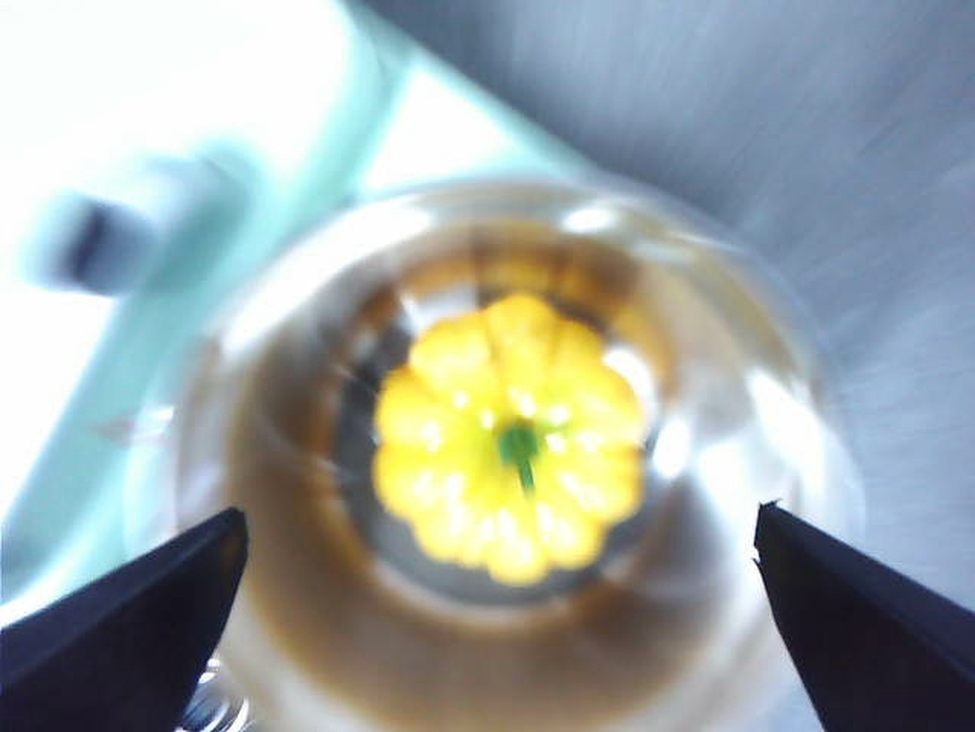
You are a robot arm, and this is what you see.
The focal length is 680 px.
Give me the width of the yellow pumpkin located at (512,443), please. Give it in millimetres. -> 79
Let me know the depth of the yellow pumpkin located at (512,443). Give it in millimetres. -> 189
